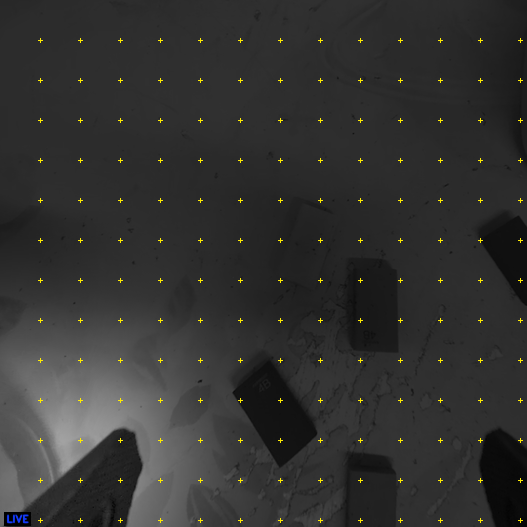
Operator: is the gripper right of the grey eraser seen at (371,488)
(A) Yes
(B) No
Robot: (B) No
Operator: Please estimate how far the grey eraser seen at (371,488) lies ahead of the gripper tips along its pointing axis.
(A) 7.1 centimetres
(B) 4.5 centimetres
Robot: (B) 4.5 centimetres
